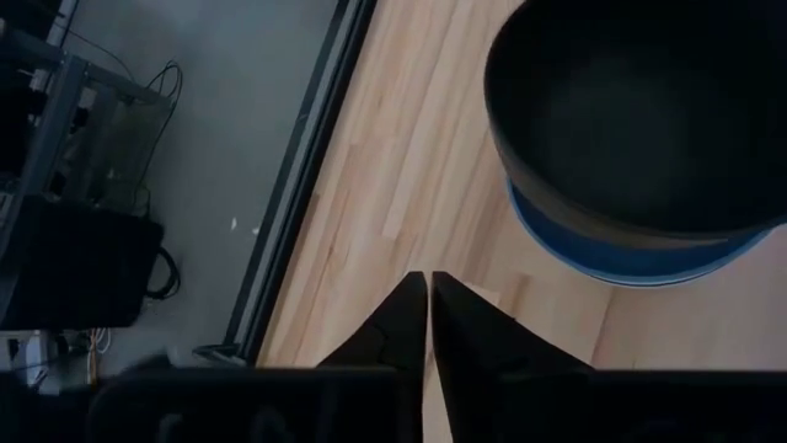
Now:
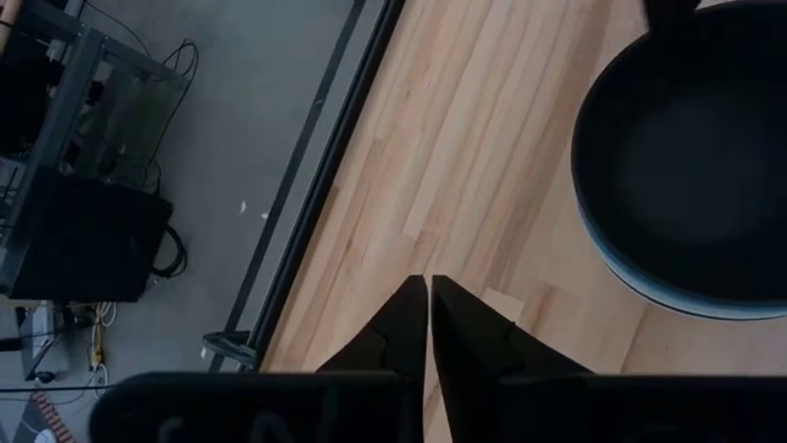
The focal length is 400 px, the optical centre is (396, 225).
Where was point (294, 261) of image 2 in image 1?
[279, 270]
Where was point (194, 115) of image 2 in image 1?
[181, 135]
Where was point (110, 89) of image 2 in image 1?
[94, 115]
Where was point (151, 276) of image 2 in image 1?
[145, 299]
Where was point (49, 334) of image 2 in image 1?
[43, 364]
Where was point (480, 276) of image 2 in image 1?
[457, 271]
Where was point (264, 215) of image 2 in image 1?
[255, 231]
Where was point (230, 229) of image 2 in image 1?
[222, 247]
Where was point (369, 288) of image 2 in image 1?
[352, 291]
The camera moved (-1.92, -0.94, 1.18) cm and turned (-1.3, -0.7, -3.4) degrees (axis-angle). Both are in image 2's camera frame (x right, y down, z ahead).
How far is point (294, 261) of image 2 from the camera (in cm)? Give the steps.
Match in image 1: (279, 270)
Lens distortion: small
Without the rotation = (279, 270) rotated by (1.3, 0.7, 3.4) degrees = (282, 254)
Shift in x = 282 − 294 = -12 px
Pixels from centre = 282 − 396 = -114 px
Depth = (focal length × move right − pixels from centre × move ahead) / shift = (400 × (-1.92) − (-114) × 1.18) / (-12) = (-768 − (-134.52)) / (-12) = -633.48 / (-12) = 52.8 cm
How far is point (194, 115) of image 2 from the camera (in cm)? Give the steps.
Match in image 1: (181, 135)
Lens distortion: small
Without the rotation = (181, 135) rotated by (1.3, 0.7, 3.4) degrees = (192, 114)
Shift in x = 192 − 194 = -2 px, too small to triangulate
Estimated depth ≈ 225.2 cm
